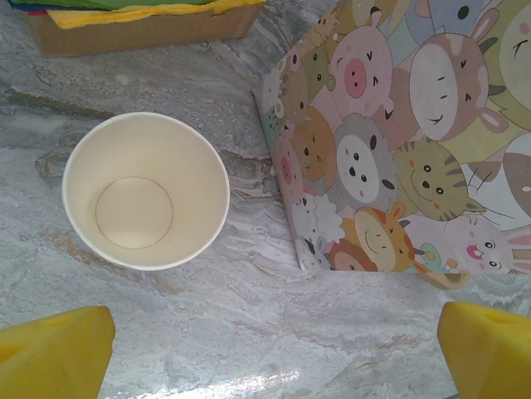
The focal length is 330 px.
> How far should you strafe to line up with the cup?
10.9 cm left
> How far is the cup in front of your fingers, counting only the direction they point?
18.4 cm
